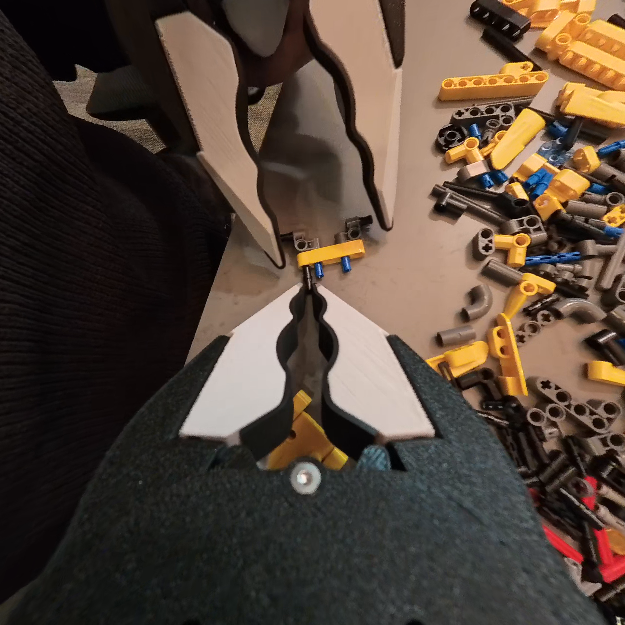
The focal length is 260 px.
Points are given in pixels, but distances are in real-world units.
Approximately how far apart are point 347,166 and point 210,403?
0.162 metres

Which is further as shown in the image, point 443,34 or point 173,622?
point 443,34

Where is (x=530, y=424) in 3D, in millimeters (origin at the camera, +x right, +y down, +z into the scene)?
(99, 51, 119)

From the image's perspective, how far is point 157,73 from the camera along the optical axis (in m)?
0.100

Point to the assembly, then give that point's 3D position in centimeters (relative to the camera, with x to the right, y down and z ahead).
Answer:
(331, 253), at (1.1, -3.4, 15.2)

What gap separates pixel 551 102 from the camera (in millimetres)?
153

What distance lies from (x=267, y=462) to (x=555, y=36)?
0.288 metres

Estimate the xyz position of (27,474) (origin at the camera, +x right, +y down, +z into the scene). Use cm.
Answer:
(-15.1, 8.6, 13.9)

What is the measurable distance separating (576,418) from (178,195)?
31.1cm

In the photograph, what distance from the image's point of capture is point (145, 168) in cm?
24.6

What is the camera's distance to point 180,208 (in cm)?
24.0

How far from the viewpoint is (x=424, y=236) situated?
0.152m

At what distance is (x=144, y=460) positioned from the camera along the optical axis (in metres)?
0.059

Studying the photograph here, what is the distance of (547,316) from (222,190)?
17.0cm

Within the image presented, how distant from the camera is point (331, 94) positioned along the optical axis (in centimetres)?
18.2

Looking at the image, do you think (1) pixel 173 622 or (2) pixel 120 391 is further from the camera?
(2) pixel 120 391

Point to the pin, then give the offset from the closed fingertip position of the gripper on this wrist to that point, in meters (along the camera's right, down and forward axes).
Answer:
(308,275), offset (-0.002, -0.007, 0.001)

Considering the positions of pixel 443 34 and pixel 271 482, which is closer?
pixel 271 482

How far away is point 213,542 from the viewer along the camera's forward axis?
4.4 cm
